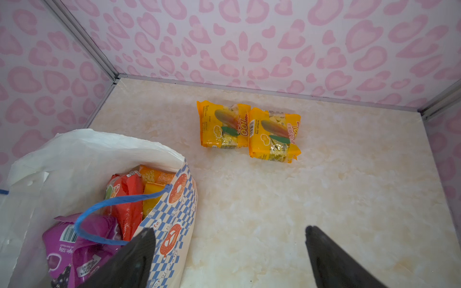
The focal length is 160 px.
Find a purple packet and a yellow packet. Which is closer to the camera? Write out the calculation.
Purple packet: pixel (75, 256), depth ~ 22.2 cm
Yellow packet: pixel (223, 121), depth ~ 46.7 cm
Comparison: 22.2 < 46.7
Answer: purple packet
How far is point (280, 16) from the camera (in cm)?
41.0
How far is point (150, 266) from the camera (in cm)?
9.0
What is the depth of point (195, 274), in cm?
38.5
